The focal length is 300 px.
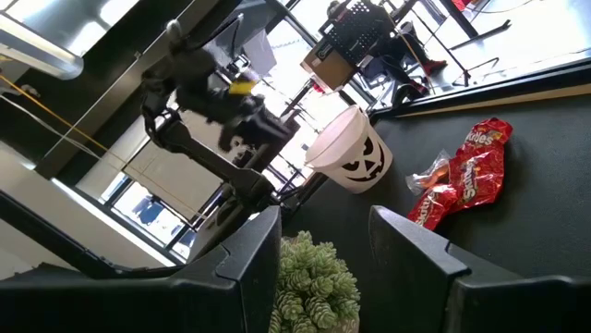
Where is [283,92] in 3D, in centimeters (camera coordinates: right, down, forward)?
(-19.4, -88.0, 352.8)

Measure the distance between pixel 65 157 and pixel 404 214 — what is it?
12.967 ft

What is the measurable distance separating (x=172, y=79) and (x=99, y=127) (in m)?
3.49

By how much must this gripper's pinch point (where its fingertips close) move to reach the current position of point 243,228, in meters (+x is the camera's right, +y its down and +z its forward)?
(-0.027, -0.001, -0.024)

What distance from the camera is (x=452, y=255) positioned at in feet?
0.22

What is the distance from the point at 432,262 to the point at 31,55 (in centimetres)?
255.6

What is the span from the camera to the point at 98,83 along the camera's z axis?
3.28 m

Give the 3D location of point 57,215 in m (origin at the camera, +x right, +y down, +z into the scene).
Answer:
(-2.544, 0.512, 3.109)

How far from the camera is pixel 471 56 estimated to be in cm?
275.1

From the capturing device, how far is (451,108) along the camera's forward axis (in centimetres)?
52.5

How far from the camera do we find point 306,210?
733 millimetres

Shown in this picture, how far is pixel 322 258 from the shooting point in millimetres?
304

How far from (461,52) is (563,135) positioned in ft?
10.68

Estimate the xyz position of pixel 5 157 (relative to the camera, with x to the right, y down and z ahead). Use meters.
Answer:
(-3.022, -0.095, 3.040)

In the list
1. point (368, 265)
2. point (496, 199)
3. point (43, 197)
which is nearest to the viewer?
point (496, 199)

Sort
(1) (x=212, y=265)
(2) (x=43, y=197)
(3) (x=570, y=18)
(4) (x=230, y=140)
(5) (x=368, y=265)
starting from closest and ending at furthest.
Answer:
(1) (x=212, y=265) < (5) (x=368, y=265) < (4) (x=230, y=140) < (3) (x=570, y=18) < (2) (x=43, y=197)

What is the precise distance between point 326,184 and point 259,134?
0.27 metres

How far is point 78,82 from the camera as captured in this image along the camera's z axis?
324.7cm

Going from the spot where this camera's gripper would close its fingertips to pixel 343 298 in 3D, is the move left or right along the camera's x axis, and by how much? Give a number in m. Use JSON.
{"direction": "right", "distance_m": 0.032}

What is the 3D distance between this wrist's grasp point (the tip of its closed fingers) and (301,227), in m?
0.58

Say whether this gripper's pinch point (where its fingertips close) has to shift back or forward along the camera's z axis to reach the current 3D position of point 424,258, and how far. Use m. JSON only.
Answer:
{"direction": "back", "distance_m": 0.041}

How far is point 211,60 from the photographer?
481 mm

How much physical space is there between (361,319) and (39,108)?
413.4 centimetres

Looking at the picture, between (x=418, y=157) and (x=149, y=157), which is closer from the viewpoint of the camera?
(x=418, y=157)

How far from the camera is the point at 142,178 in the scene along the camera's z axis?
3.11m

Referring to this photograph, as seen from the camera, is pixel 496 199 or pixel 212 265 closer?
pixel 212 265

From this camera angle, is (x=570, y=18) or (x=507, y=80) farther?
(x=570, y=18)
